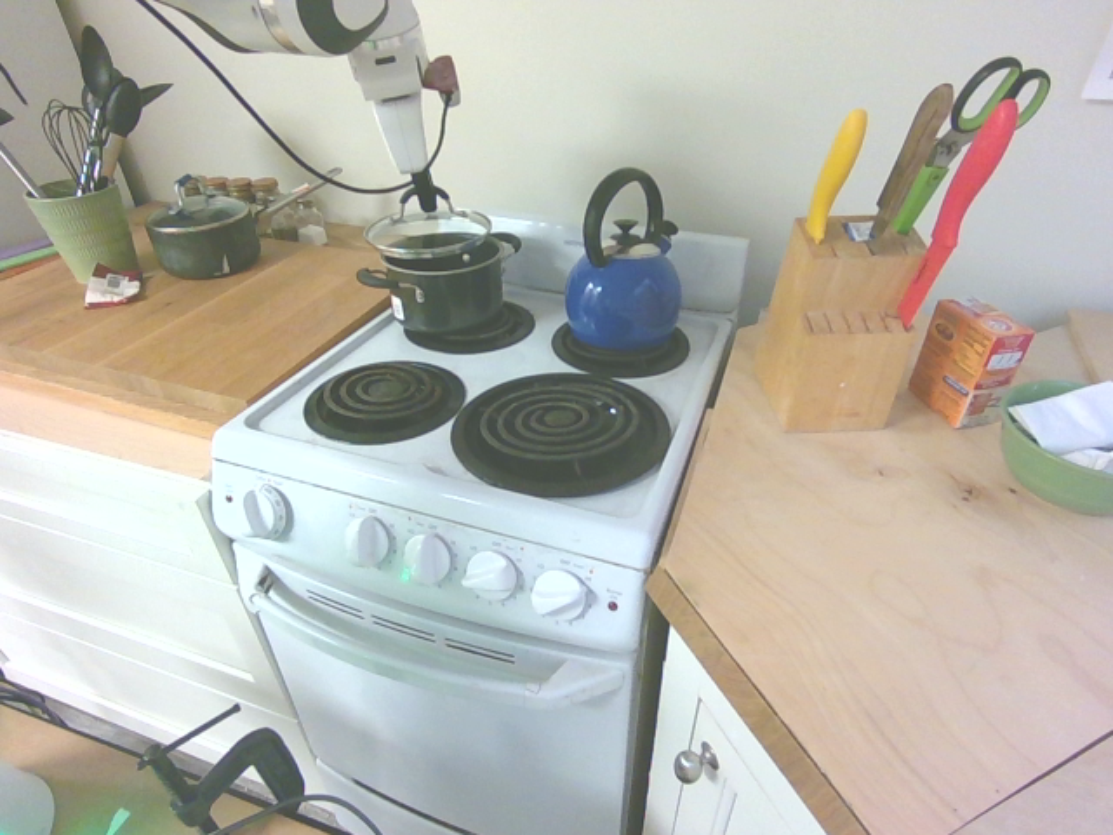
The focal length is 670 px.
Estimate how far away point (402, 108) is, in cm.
69.8
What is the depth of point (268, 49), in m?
0.656
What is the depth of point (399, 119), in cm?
70.0
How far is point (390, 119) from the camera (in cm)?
69.9
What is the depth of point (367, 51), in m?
0.698
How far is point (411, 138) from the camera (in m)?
0.712
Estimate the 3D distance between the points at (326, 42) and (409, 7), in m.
0.127
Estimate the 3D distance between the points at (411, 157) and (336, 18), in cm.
15.0
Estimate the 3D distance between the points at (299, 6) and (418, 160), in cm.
17.9
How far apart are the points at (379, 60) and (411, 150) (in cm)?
9.1
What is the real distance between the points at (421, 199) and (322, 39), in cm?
25.5
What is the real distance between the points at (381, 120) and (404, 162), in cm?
4.6
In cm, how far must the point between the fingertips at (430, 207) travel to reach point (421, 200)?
2.1
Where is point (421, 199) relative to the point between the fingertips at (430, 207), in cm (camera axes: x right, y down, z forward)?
-0.7, -0.4, -2.2
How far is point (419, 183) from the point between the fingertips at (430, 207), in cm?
4.5
